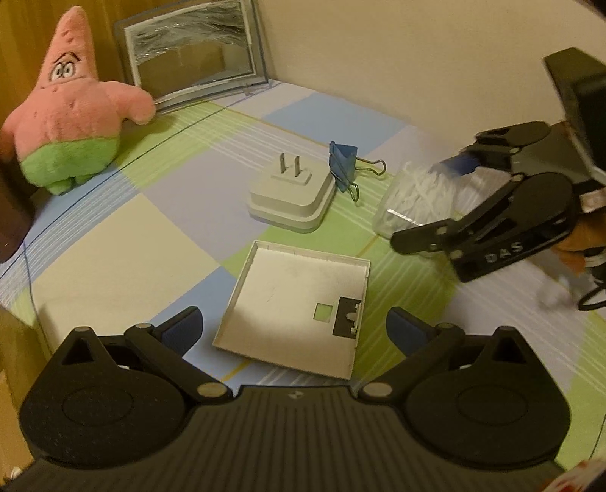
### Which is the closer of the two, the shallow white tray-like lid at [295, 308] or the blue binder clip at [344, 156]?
shallow white tray-like lid

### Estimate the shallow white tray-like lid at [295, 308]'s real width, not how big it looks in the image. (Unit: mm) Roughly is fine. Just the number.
87

